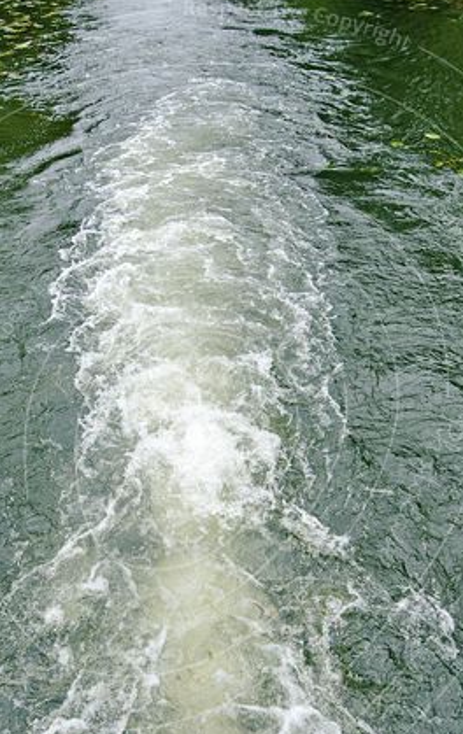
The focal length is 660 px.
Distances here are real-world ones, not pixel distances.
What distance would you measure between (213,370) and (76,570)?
2191 millimetres

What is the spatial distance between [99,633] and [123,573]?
42 cm

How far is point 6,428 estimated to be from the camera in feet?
15.4

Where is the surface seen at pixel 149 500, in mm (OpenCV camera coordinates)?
(-523, 862, 4107)

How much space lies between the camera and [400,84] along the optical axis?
1183cm

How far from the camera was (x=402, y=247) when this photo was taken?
7.18 m

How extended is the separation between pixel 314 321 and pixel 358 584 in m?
2.86

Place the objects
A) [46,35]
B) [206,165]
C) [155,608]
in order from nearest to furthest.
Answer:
[155,608]
[206,165]
[46,35]

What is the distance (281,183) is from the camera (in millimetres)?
8644

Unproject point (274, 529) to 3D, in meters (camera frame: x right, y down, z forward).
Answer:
(0.26, 1.01, 3.95)

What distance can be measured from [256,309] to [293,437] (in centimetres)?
177

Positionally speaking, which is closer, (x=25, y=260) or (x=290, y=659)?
(x=290, y=659)

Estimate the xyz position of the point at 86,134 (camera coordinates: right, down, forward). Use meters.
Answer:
(-2.10, -3.21, 10.12)

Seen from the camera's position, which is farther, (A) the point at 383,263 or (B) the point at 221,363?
(A) the point at 383,263

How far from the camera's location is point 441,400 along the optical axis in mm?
5153

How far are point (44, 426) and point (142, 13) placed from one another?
15357mm

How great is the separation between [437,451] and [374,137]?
6336 mm

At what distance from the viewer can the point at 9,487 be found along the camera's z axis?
419cm

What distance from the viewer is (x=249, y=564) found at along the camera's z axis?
12.2 feet

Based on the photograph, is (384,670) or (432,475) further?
(432,475)

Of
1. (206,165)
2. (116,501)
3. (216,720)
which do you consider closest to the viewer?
(216,720)

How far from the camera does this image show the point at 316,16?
16.3m

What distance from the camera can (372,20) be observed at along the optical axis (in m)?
15.5
